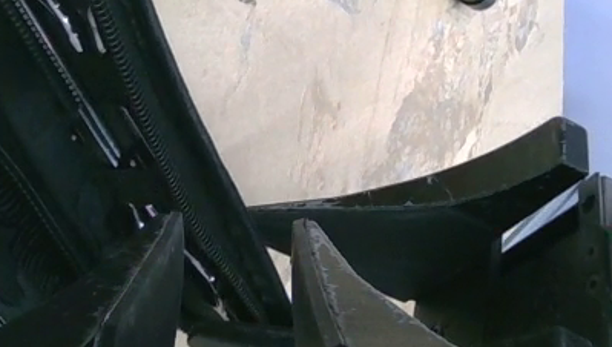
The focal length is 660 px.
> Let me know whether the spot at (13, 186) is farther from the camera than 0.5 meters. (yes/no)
No
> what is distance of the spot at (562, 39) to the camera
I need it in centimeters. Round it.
The depth is 64 centimeters.
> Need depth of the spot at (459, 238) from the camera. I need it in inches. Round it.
9 inches.
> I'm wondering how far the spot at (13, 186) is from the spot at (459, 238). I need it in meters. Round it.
Estimated: 0.15 meters.
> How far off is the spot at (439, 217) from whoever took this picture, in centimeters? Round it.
The depth is 22 centimeters.
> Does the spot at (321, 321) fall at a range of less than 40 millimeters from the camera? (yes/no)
No
